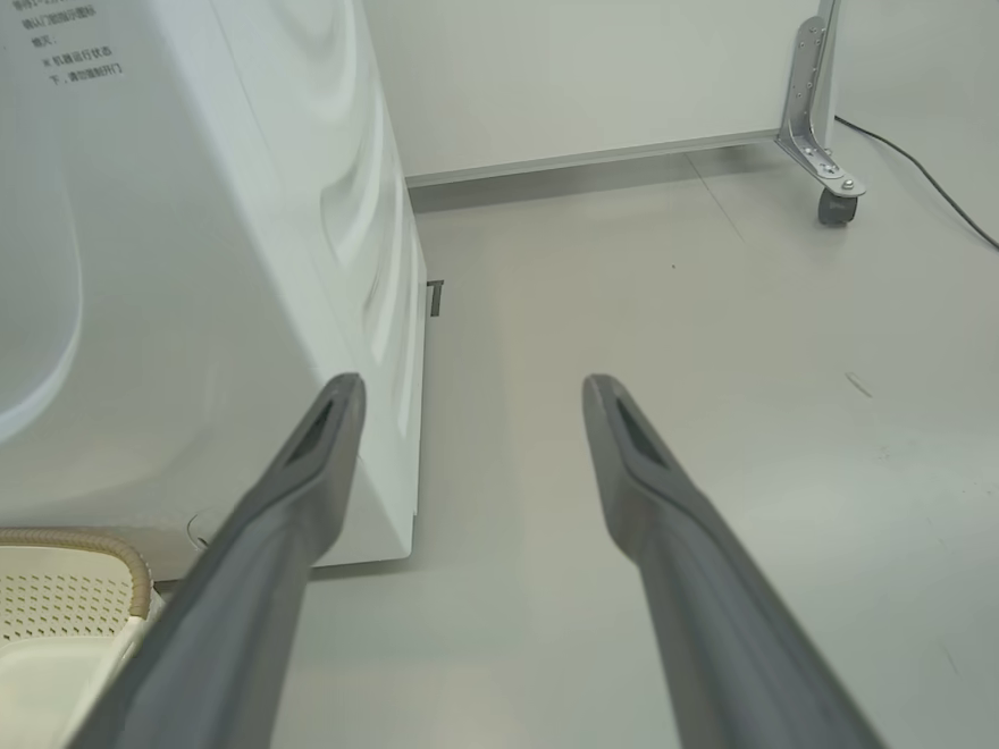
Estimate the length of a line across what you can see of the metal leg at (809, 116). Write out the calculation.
True size ≈ 23.4 cm
Edge pixels: (794, 53), (835, 225)
Apparent size = √((835 − 794)² + (225 − 53)²) = 177 px
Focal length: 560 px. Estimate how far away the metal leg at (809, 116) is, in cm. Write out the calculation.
Depth = focal length × true size ÷ apparent size = 560 × 23.4 ÷ 177 = 74.0 cm
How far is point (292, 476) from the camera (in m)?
0.079
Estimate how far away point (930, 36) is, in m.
1.151
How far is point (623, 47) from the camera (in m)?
0.722
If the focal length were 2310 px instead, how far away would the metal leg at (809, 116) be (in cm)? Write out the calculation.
Depth = focal length × true size ÷ apparent size = 2310 × 23.4 ÷ 177 = 305.4 cm
